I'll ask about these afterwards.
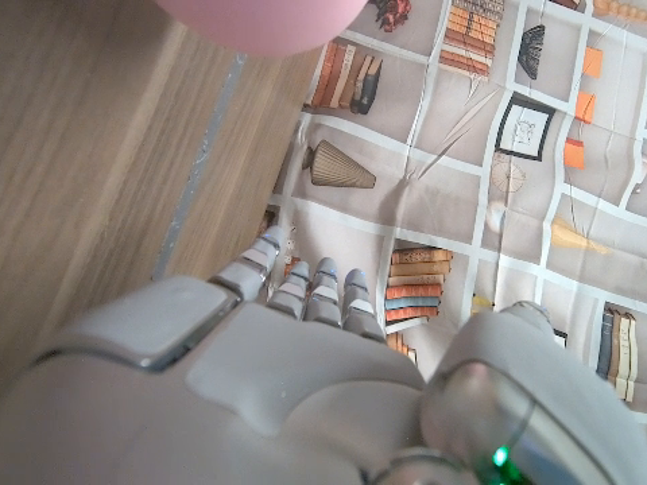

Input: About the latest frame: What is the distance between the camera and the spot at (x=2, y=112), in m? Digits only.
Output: 0.122
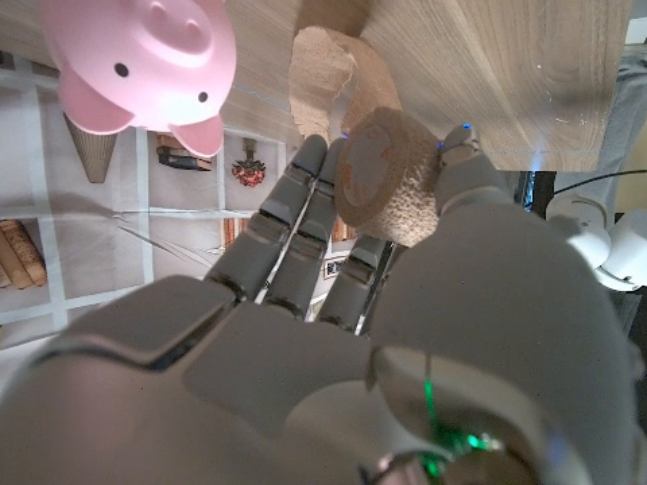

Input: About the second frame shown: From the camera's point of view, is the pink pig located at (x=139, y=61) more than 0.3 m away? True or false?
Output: false
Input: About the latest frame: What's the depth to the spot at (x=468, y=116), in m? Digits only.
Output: 0.459
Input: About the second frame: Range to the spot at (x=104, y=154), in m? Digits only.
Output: 0.615
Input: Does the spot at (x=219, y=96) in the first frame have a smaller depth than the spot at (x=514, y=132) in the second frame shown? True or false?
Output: true
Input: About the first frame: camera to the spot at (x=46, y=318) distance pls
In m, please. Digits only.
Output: 0.172
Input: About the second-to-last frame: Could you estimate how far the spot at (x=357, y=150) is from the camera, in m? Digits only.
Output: 0.548
